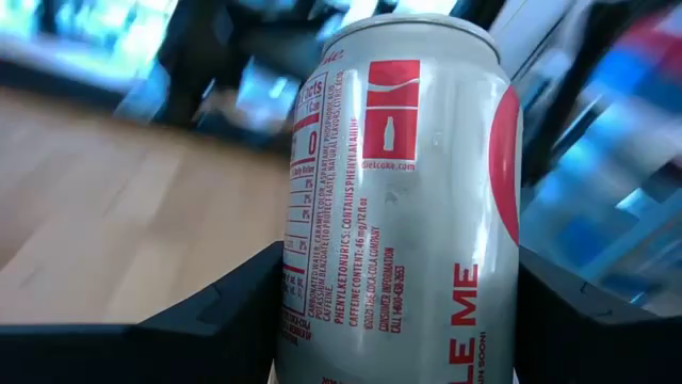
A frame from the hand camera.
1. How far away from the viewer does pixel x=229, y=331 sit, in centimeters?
about 6.3 centimeters
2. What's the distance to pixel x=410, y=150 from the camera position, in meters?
about 0.073 meters
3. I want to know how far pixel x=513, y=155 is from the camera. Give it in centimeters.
about 8.0 centimeters
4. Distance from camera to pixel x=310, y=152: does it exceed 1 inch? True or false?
true
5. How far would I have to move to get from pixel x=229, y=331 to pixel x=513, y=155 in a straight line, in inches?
about 2.8 inches
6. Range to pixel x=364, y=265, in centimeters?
about 7.1 centimeters
